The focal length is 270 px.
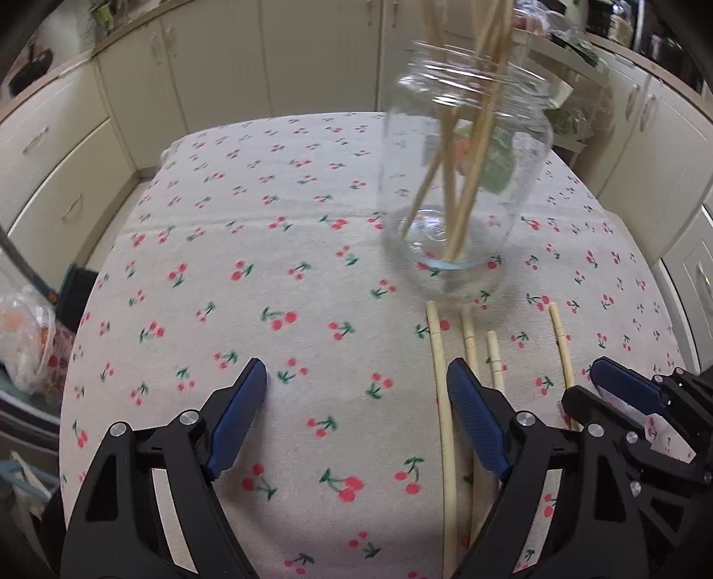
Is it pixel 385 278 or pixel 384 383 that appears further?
pixel 385 278

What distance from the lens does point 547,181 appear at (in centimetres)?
23.0

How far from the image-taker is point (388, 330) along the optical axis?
138mm

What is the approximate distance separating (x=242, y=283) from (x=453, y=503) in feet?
0.52

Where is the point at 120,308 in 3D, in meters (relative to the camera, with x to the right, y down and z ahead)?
(-0.158, 0.013, 0.135)

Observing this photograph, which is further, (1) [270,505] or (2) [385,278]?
(2) [385,278]

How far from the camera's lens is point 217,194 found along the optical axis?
199 millimetres

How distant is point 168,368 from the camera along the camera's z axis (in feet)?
0.39

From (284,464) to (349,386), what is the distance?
47 millimetres

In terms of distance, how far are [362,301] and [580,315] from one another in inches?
6.03

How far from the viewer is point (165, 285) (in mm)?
148

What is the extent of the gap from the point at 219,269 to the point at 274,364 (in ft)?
0.24

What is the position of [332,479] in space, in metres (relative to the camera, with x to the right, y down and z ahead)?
(-0.009, 0.081, 0.096)

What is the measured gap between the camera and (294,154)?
23.3 cm

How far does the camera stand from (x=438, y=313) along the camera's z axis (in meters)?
0.14

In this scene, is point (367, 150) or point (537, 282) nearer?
point (537, 282)

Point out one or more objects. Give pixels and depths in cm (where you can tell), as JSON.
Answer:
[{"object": "plastic bag", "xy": [27, 330]}, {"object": "clear glass jar", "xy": [464, 178]}, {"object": "single chopstick", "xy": [563, 352], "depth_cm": 12.8}]

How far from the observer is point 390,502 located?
0.09 m
